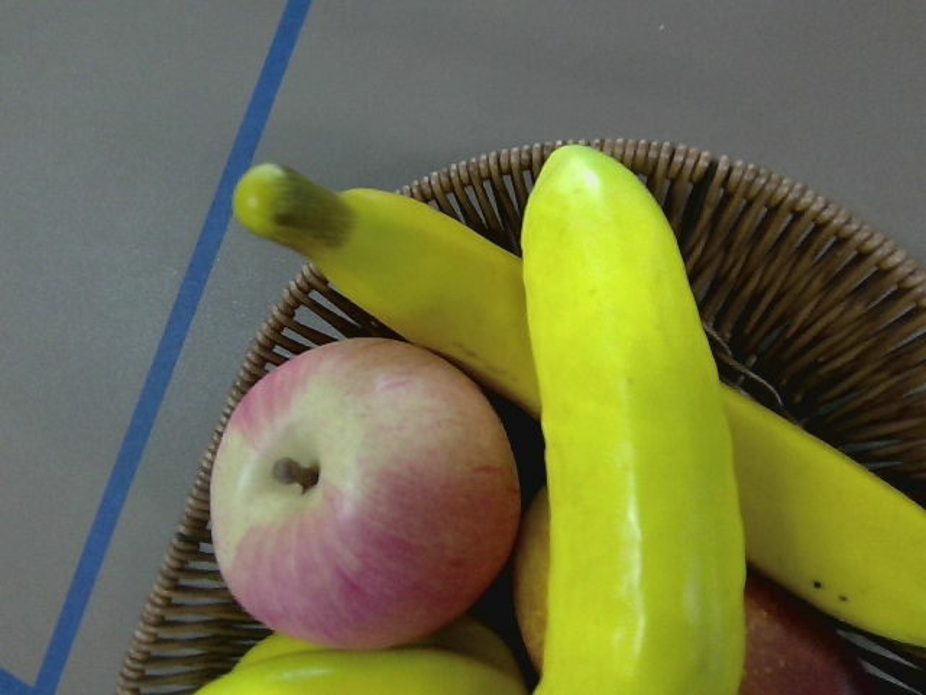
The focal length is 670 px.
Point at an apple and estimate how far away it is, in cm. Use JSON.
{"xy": [362, 485], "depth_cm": 15.6}
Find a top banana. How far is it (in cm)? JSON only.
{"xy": [635, 435], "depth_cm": 13.5}
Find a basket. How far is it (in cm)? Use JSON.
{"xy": [810, 217], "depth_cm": 17.6}
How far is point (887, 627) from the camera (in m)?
0.155
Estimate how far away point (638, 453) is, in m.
0.134
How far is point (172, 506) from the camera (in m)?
0.263
